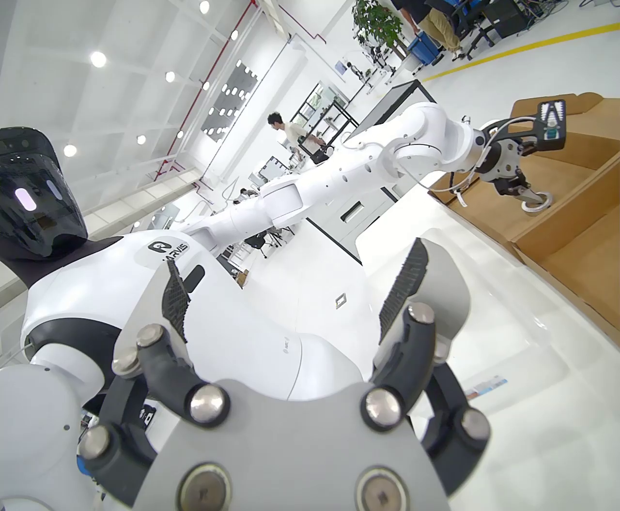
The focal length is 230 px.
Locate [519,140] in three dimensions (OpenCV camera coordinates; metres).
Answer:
(0.375, -0.184, 0.352)

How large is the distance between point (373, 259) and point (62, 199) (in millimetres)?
779

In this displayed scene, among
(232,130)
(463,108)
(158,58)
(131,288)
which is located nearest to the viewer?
(131,288)

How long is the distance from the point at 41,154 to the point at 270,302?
3245 millimetres

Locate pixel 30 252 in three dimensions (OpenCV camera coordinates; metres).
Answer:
(-0.425, 0.003, 0.358)

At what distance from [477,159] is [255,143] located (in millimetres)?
5981

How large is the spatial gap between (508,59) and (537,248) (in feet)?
10.50

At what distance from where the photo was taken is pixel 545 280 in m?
0.32

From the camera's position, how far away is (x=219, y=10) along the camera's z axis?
4264 mm

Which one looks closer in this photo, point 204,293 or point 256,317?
point 204,293

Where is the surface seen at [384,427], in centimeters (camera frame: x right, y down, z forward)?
(2.0, 3.9, 4.9)

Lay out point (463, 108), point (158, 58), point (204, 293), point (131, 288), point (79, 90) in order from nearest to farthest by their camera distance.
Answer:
point (131, 288)
point (204, 293)
point (463, 108)
point (79, 90)
point (158, 58)

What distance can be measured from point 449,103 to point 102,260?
3.74m

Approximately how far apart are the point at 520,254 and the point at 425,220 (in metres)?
0.33

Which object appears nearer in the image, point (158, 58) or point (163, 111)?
point (158, 58)

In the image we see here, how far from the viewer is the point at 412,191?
0.82 metres

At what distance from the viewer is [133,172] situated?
5523 millimetres

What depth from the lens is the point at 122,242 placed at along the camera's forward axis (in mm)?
394

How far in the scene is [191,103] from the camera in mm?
5441

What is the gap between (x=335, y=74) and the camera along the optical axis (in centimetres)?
507.3

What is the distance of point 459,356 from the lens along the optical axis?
36.3cm

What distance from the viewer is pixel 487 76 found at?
2285 mm
